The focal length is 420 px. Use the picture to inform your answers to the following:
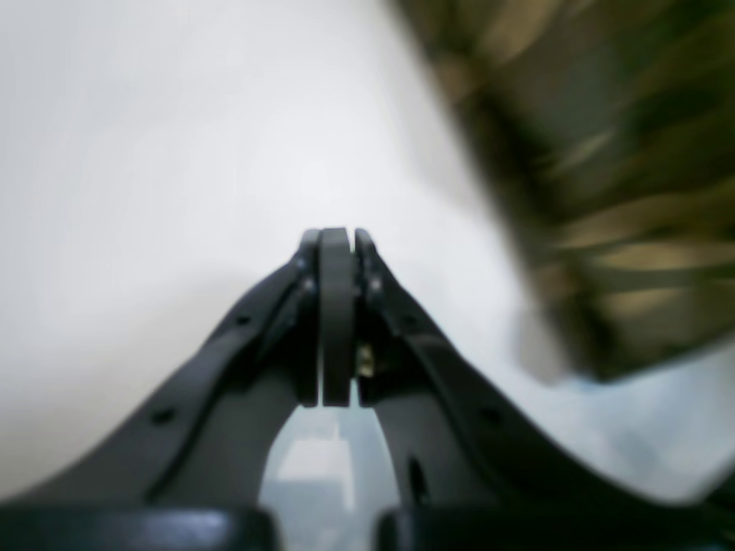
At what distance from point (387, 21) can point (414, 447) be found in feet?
0.53

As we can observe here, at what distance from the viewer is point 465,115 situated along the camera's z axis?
6.68 inches

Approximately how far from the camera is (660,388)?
180mm

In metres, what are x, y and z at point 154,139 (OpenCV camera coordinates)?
(-0.075, -0.048, 0.141)

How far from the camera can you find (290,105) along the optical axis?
154 mm

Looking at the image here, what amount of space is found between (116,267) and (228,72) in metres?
0.08

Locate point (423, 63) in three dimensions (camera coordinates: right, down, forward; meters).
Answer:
(0.022, -0.085, 0.169)

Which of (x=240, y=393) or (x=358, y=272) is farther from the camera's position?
(x=358, y=272)

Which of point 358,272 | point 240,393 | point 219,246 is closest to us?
point 240,393

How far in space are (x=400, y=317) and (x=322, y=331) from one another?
20mm

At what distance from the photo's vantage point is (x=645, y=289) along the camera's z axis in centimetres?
15.2

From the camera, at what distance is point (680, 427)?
18.0 cm

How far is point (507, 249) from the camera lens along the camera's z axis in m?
0.17

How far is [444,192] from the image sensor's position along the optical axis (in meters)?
0.17

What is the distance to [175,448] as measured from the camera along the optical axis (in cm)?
5.4

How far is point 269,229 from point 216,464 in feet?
0.32

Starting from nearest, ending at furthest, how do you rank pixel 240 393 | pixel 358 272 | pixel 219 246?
pixel 240 393, pixel 358 272, pixel 219 246

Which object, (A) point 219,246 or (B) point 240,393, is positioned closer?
(B) point 240,393

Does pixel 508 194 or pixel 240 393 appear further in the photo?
pixel 508 194

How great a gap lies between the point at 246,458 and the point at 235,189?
0.10 meters

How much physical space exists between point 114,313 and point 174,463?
10.5 centimetres

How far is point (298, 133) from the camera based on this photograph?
0.505 feet

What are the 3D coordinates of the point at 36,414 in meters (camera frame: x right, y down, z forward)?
(-0.110, 0.046, 0.127)
